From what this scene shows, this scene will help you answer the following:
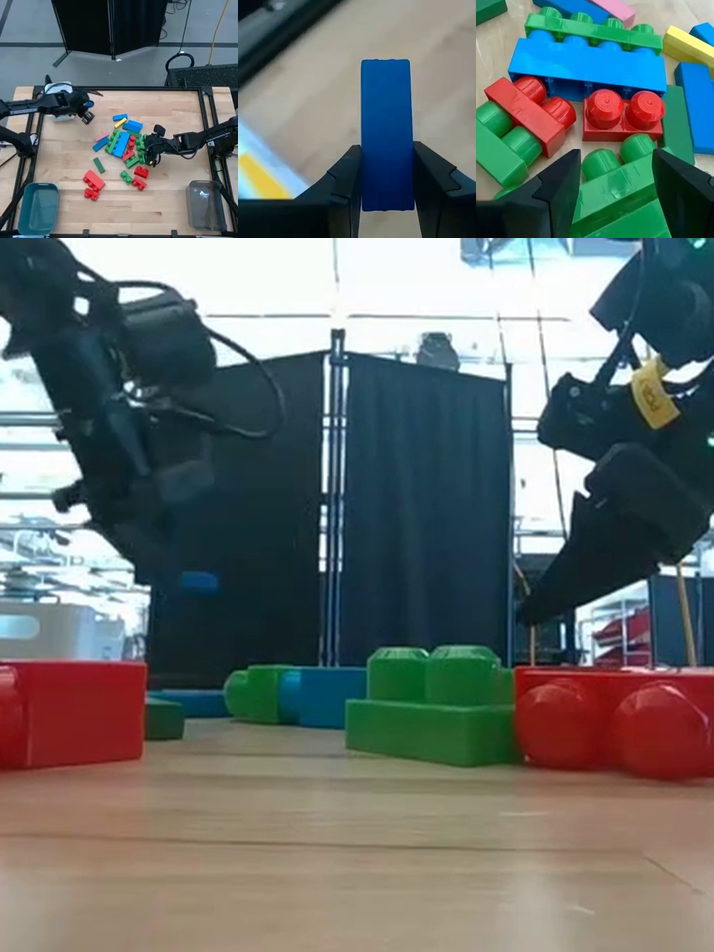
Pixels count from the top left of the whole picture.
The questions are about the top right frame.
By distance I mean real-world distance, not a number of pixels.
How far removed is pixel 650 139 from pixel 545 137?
77 millimetres

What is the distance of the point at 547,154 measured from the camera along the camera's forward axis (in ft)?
0.529

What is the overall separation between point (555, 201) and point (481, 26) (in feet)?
0.753

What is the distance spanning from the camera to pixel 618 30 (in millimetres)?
200

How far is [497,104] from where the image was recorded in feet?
0.514

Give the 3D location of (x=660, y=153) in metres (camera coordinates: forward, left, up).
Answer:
(0.099, -0.030, -0.016)

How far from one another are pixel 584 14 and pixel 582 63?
0.209 feet

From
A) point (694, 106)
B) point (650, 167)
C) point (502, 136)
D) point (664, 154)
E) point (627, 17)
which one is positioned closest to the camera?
point (664, 154)

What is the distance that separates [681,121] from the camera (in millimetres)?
180

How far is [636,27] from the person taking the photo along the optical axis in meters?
0.212

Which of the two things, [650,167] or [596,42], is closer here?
[650,167]

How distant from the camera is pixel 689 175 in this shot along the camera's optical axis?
75 millimetres

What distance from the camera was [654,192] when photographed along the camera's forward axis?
5.57 inches

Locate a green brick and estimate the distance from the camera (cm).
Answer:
(615, 185), 13.5 cm

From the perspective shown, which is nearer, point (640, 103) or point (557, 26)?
point (640, 103)

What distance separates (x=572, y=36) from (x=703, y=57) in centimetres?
13.1

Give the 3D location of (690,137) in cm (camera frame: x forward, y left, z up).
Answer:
(17.4, -7.8, -1.5)

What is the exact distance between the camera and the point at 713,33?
0.771ft
